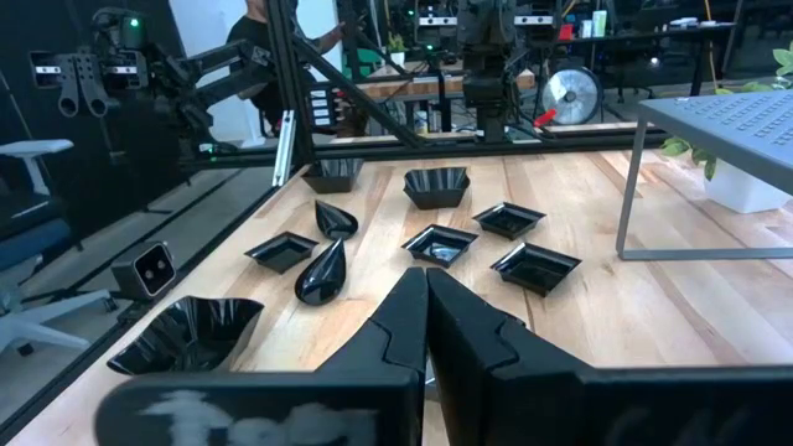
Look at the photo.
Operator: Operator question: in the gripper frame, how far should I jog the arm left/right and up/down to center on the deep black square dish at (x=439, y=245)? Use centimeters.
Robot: right 3.8 cm, down 12.4 cm
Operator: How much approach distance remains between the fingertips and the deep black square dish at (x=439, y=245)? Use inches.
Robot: approximately 12.2 in
